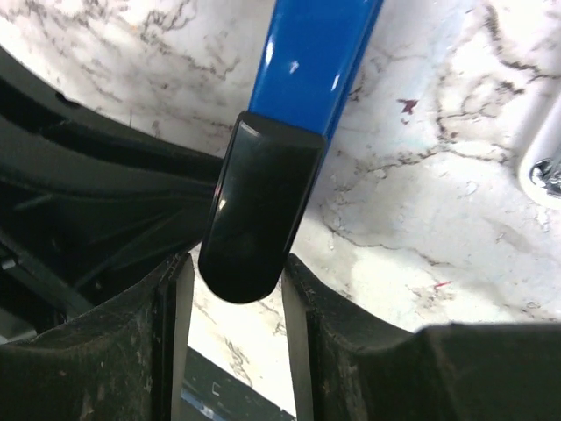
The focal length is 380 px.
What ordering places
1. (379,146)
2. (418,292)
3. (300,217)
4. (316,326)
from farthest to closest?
(418,292) > (379,146) > (300,217) > (316,326)

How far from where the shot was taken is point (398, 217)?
0.162m

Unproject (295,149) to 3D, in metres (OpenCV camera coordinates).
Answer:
(0.004, -0.016, 0.104)

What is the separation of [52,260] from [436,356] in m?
0.120

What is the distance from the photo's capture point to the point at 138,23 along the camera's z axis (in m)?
0.168

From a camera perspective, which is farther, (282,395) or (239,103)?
(282,395)

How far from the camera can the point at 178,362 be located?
0.113m

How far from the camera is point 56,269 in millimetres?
118

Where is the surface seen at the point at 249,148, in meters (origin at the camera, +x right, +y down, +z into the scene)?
(-0.009, -0.017, 0.104)

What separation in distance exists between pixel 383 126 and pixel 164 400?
4.66 inches

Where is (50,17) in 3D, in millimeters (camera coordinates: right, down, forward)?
(-119, -100, 186)

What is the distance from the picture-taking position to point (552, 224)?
14.1 cm

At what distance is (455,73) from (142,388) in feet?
0.432

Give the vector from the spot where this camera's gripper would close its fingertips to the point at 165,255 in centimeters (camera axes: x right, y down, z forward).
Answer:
(-3.1, -0.1, 0.9)

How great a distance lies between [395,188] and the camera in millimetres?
157

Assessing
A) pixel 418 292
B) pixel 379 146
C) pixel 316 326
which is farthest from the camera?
pixel 418 292

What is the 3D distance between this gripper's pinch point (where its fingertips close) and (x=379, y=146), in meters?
0.072

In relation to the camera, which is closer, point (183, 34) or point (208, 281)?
point (208, 281)

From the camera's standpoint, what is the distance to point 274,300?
213 mm

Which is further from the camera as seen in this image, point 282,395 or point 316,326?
point 282,395

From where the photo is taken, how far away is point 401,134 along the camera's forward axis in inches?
5.78

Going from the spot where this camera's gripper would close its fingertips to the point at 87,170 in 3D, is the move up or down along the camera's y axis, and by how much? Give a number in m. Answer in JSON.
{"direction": "up", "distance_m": 0.032}

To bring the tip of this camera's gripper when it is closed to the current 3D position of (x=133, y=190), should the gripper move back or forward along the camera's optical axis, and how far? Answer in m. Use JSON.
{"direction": "back", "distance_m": 0.027}

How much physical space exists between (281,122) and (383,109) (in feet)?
0.183

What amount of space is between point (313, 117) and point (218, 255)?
50 millimetres

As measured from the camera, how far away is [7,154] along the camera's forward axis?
8.8 cm

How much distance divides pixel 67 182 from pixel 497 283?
0.529 ft
